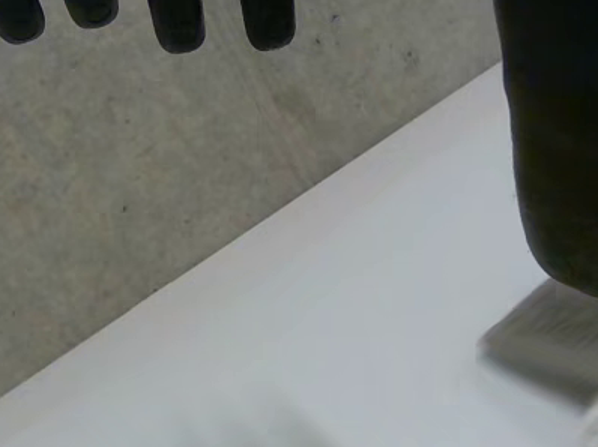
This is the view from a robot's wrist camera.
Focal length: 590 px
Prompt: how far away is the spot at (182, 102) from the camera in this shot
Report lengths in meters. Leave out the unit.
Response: 0.664

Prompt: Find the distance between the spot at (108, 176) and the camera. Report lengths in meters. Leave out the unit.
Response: 0.638

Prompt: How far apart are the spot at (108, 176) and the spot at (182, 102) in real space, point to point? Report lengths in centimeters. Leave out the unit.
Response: 11.8

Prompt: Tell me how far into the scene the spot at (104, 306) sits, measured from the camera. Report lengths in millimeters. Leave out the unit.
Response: 650

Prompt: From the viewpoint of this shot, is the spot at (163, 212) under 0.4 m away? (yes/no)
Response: No

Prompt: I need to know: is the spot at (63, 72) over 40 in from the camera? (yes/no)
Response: No

